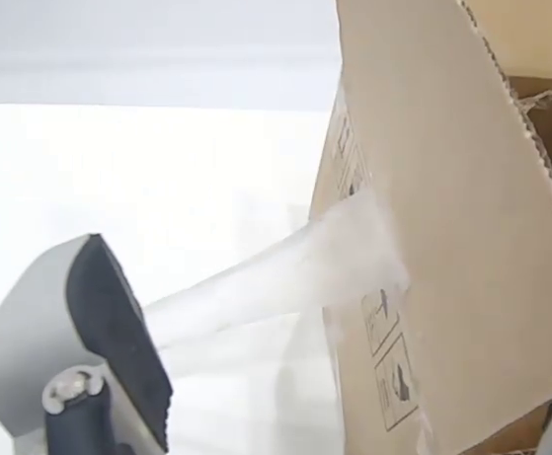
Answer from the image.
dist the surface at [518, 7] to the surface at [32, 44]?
I'd say 58.8 inches.

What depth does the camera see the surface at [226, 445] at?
Around 12.3 inches.

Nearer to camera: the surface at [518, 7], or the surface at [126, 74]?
The surface at [518, 7], it seems.

